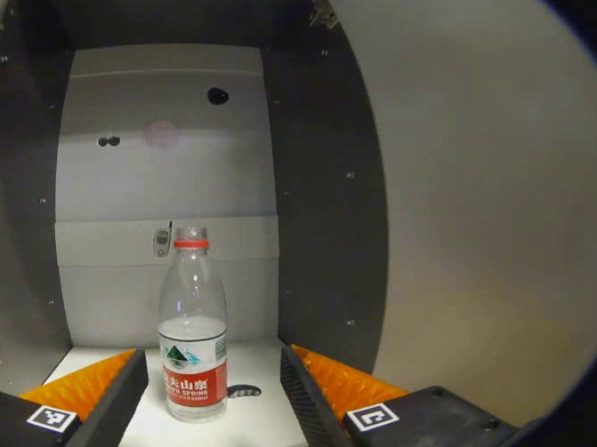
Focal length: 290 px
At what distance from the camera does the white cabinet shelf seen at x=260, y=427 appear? 22.0 centimeters
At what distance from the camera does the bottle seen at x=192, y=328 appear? 21.6 centimeters
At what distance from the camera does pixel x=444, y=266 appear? 17.0 centimeters
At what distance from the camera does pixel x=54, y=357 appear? 24.2 centimeters
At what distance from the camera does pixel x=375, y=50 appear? 20.1 centimeters
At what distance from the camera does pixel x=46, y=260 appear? 26.8 centimeters
